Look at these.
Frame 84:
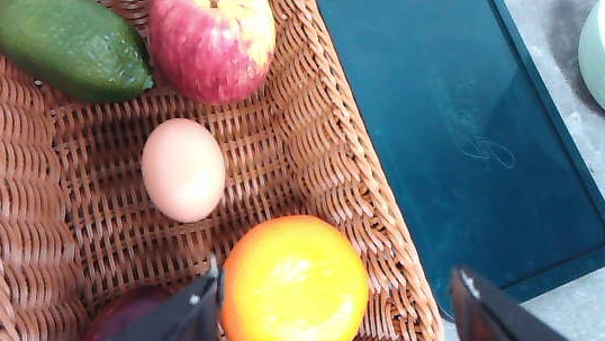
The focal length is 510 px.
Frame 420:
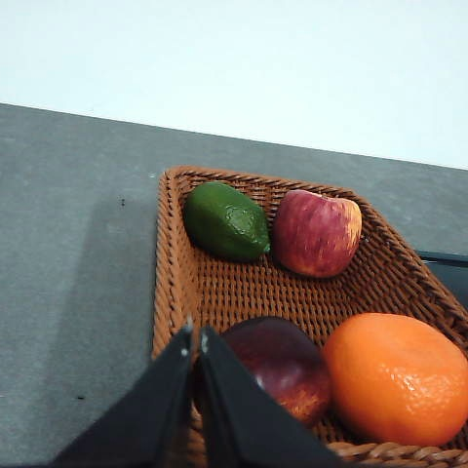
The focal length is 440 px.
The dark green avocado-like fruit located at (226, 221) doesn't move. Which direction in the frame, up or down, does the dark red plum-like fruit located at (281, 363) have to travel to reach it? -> Up.
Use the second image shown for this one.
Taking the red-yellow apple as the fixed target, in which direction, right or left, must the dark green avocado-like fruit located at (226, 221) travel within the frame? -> Right.
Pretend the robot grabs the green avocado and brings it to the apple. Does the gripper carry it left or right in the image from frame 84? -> Right.
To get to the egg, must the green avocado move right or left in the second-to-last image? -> Right.
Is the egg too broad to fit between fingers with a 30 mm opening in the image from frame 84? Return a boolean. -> True
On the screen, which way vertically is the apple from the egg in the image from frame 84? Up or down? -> Up.
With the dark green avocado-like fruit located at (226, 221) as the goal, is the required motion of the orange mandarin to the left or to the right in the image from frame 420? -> Left.
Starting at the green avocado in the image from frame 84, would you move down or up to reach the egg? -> Down.
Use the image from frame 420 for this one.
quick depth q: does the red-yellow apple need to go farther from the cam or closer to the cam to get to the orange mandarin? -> Closer.
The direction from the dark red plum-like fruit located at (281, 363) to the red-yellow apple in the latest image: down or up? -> Up.
